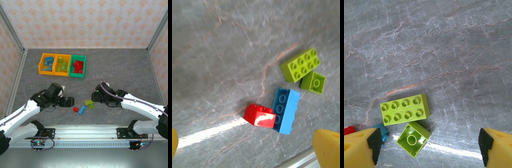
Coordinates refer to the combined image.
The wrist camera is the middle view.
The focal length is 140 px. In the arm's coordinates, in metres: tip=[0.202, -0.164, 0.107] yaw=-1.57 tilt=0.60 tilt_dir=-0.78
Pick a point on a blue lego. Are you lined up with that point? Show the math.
Blue lego: at (285, 110)
Where the gripper would land, going straight down: (213, 108)
Gap right in the image: about 0.095 m
Gap up in the image: about -0.006 m
Image right, in the arm's axes = (cos(yaw), sin(yaw)) = (cos(-1.57), sin(-1.57)) = (0.001, -1.000)
Image up, in the arm's axes = (-sin(yaw), cos(yaw)) = (1.000, 0.001)
Move = gap right * image right + gap up * image up = 0.095 * (0.001, -1.000) + (-0.006) * (1.000, 0.001) = (-0.006, -0.095) m
New position = tip + move = (0.202, -0.164) + (-0.006, -0.095) = (0.196, -0.259) m
Length of the move = sqrt((-0.006)^2 + (-0.095)^2) = 0.095 m
Lined up (within 0.02 m)? 0.095 >= 0.02, so no
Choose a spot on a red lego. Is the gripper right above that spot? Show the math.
Red lego: at (259, 115)
Where the gripper would land, going straight down: (213, 108)
Gap right in the image: about 0.052 m
Gap up in the image: about -0.010 m
Image right, in the arm's axes = (cos(yaw), sin(yaw)) = (cos(-1.57), sin(-1.57)) = (0.001, -1.000)
Image up, in the arm's axes = (-sin(yaw), cos(yaw)) = (1.000, 0.001)
Move = gap right * image right + gap up * image up = 0.052 * (0.001, -1.000) + (-0.010) * (1.000, 0.001) = (-0.010, -0.052) m
New position = tip + move = (0.202, -0.164) + (-0.010, -0.052) = (0.192, -0.216) m
Length of the move = sqrt((-0.010)^2 + (-0.052)^2) = 0.053 m
Lined up (within 0.02 m)? 0.053 >= 0.02, so no
